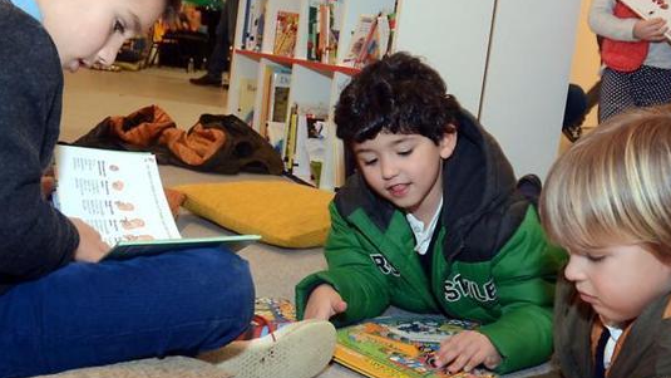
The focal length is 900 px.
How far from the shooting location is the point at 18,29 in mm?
1082

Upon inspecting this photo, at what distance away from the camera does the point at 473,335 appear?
65.5 inches

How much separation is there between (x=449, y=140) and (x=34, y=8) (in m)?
0.91

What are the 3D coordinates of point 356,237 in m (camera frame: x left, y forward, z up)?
(-0.05, 1.96, -0.11)

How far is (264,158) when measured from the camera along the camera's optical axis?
379 centimetres

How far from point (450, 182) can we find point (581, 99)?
2495 mm

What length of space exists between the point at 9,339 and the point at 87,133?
2680 mm

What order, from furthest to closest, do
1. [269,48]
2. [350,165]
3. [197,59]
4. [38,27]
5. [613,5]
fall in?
[197,59], [269,48], [613,5], [350,165], [38,27]

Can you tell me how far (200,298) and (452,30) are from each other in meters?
2.00

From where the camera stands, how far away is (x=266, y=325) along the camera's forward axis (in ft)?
5.51

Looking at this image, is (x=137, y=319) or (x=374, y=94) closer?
(x=137, y=319)

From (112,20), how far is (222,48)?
7.15 metres

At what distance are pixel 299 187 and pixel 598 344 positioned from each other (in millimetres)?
1819

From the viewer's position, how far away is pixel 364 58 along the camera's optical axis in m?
3.41

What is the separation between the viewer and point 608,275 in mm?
1191

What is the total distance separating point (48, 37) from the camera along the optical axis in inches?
43.8

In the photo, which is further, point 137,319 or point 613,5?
point 613,5

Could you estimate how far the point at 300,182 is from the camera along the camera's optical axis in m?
3.70

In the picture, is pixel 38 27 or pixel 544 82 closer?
pixel 38 27

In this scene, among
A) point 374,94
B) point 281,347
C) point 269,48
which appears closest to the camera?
point 281,347

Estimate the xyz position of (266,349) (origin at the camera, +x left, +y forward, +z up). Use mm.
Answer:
(114, 1483, -266)

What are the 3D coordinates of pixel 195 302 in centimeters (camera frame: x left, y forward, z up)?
(21, 134, -17)

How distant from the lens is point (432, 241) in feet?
6.15
